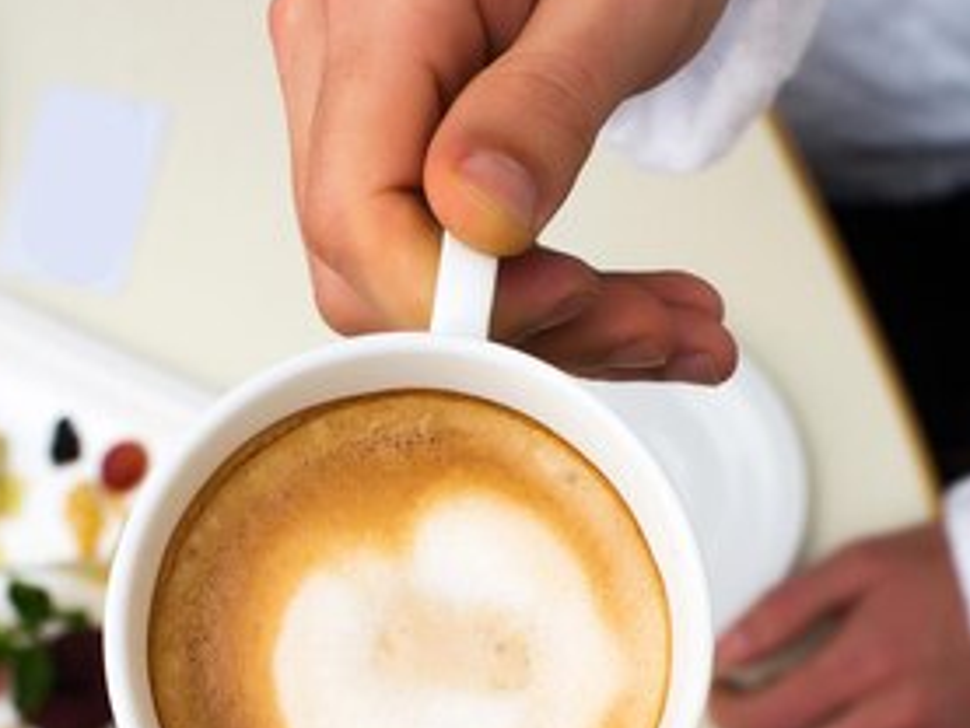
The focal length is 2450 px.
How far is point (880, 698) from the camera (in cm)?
81.3
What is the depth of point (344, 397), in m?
0.619
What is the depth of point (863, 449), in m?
0.822
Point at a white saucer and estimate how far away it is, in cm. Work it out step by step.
Pixel: (726, 474)
Edge pixels: (688, 386), (775, 582)
Span in the image = √((775 − 688)² + (582 − 386)²) = 214 px
True span ≈ 7.1 cm
Depth = focal length × true span ÷ span in the image = 2450 × 7.1 ÷ 214 = 81.3 cm
